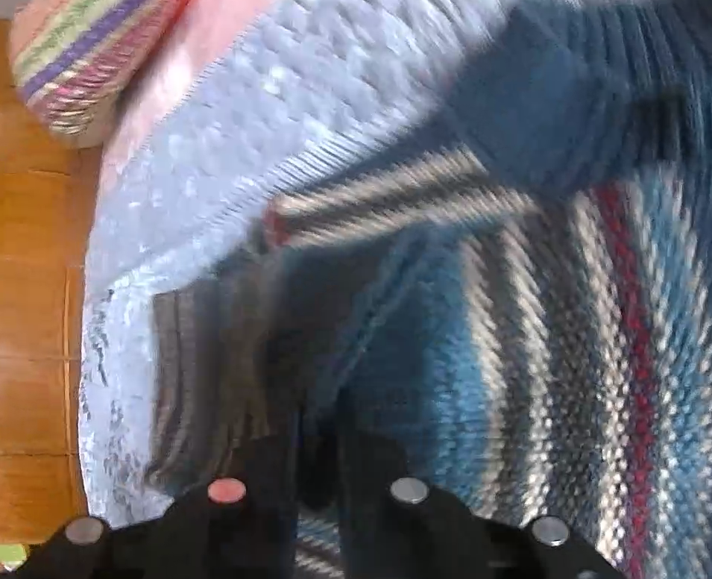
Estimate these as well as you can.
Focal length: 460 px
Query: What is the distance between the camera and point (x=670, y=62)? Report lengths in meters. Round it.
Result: 0.12 m.
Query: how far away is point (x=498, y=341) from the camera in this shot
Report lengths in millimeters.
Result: 168 mm.
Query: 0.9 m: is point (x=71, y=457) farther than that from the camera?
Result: Yes.
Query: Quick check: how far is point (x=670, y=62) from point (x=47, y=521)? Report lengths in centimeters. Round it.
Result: 206 cm.
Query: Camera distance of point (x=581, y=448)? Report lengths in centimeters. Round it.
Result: 14 cm.
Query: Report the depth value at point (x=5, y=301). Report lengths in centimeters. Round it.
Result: 139 cm.
